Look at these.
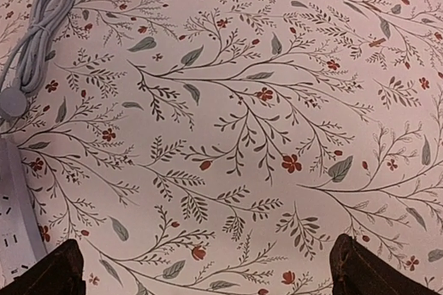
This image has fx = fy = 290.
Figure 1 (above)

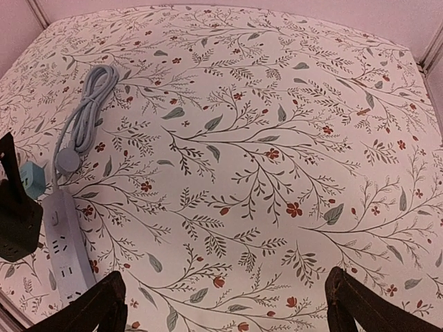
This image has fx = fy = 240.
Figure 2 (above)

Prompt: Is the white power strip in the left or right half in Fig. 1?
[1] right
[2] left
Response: 2

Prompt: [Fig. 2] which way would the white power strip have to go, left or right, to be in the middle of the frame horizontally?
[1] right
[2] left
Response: 1

